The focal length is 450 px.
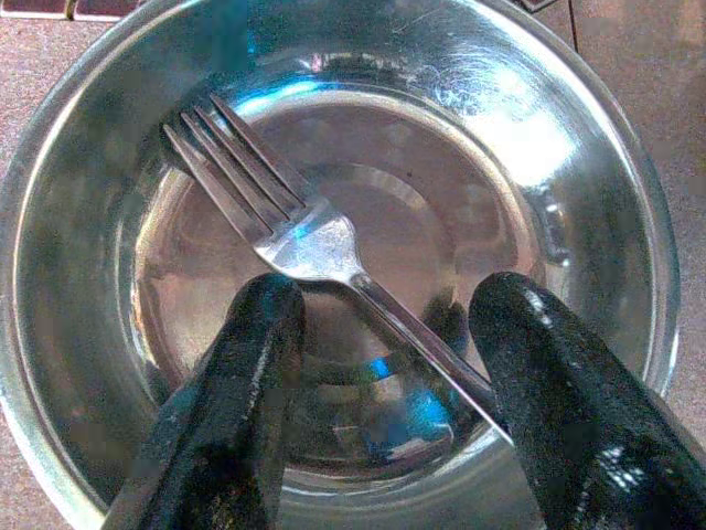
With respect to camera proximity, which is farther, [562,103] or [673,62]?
[673,62]

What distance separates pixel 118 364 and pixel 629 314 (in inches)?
5.38

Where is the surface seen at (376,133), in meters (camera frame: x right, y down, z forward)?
(0.006, -0.042, 0.142)

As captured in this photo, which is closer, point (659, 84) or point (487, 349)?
point (487, 349)

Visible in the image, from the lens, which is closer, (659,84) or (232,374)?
(232,374)

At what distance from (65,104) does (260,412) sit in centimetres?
8.9

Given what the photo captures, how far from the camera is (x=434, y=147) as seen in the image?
14.3cm

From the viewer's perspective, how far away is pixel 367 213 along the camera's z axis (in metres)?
0.136

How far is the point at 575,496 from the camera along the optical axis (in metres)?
0.062

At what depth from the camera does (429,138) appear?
143mm

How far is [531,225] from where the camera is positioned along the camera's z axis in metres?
0.140

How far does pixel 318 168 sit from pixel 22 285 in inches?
3.20

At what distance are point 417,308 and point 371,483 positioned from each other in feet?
0.159

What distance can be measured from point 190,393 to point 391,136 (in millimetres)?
104

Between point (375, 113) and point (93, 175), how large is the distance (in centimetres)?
8.3

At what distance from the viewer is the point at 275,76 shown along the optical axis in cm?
13.6

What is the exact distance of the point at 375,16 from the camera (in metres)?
0.129

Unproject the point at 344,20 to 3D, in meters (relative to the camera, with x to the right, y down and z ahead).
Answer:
(-0.004, -0.071, 0.129)

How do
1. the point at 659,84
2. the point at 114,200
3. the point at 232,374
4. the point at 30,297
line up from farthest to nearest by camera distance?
1. the point at 659,84
2. the point at 114,200
3. the point at 30,297
4. the point at 232,374

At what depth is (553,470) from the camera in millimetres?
68

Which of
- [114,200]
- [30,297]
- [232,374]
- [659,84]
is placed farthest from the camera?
[659,84]

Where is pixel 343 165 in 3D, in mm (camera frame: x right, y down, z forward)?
(-4, -31, 139)

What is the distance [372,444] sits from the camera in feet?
0.392
